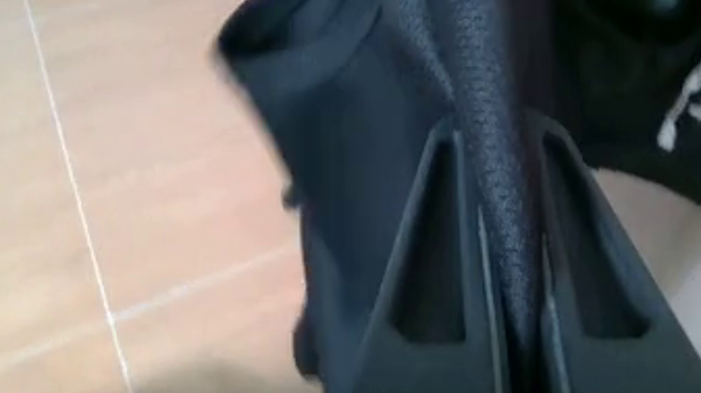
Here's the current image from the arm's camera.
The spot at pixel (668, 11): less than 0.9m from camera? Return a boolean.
True

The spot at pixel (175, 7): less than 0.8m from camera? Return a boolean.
False

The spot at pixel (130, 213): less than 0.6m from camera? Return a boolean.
False

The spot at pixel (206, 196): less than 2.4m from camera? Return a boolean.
True

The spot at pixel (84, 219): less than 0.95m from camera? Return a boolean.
False

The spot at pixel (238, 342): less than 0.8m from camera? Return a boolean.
False

